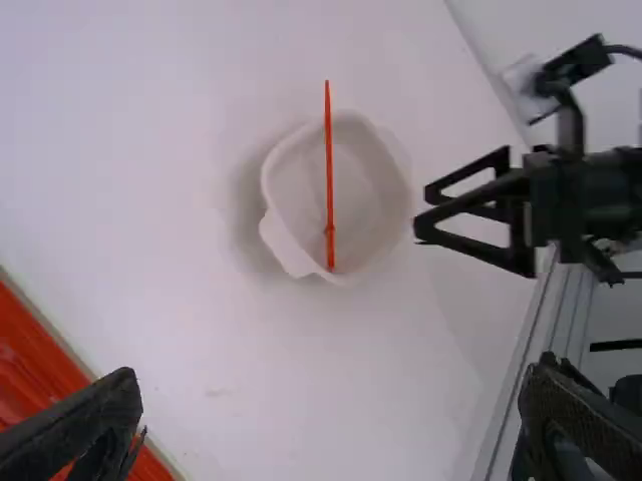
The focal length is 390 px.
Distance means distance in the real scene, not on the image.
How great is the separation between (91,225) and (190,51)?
0.193 metres

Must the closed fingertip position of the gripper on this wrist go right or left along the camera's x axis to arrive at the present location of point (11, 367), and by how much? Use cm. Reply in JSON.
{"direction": "left", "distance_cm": 17.6}

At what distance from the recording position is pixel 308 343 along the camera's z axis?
0.352 meters

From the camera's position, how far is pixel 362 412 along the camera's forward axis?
367 millimetres

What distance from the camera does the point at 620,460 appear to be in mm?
63

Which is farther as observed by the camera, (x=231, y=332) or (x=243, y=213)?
(x=243, y=213)

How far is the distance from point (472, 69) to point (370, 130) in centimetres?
47.7

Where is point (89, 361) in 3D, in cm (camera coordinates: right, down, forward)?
(-15.1, 7.4, 24.4)

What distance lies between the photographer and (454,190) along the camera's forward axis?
589mm

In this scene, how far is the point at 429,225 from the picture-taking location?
0.258 meters

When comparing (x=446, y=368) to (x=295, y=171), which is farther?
(x=446, y=368)

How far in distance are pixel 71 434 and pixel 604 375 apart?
1.002 meters

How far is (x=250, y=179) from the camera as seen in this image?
36.2cm

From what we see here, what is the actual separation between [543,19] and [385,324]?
0.689m

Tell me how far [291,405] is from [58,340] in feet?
0.579

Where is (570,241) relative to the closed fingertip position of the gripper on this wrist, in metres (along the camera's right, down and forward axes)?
(0.147, -0.036, 0.144)

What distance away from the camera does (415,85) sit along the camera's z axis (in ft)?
1.998

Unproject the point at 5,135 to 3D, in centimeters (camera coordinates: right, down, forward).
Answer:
(-20.9, -7.0, 25.1)

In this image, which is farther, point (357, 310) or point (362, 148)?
point (362, 148)

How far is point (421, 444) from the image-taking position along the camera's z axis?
40.4 cm

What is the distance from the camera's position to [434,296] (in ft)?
1.599

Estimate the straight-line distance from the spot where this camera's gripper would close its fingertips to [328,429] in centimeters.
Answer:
27.5

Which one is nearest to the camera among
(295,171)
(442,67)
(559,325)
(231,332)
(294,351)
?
(231,332)

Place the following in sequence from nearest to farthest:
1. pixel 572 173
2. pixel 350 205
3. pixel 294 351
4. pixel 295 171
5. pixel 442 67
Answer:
pixel 572 173, pixel 294 351, pixel 295 171, pixel 350 205, pixel 442 67

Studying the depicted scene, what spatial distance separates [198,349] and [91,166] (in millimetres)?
152

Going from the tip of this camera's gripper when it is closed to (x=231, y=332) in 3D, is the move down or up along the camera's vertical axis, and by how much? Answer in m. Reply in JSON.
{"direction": "down", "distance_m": 0.035}

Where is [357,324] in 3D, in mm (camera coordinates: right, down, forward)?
(28, 80, 394)
